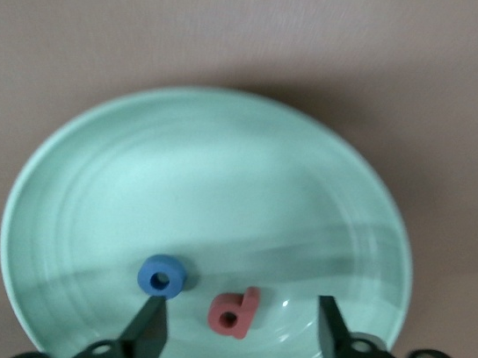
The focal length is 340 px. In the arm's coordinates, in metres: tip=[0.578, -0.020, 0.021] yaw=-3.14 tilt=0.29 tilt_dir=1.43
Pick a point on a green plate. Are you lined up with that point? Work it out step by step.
Green plate: pixel (208, 168)
Spot straight below the gripper: (246, 278)
Offset right in the picture ≈ -0.016 m
Offset up in the picture ≈ 0.064 m
Picture right, in the arm's axes = (cos(yaw), sin(yaw)) = (cos(-3.14), sin(-3.14)) = (-1.000, -0.002)
Picture up, in the arm's axes = (-sin(yaw), cos(yaw)) = (0.002, -1.000)
Move = offset right × picture right + offset up × picture up = -0.016 × (-1.000, -0.002) + 0.064 × (0.002, -1.000) = (0.016, -0.064) m
Target = tip + move = (0.578, -0.020) + (0.016, -0.064) = (0.594, -0.084) m
Length of the move = √(0.016² + (-0.064)²) = 0.066 m
Lined up (within 0.02 m)? 0.066 ≥ 0.02, so no
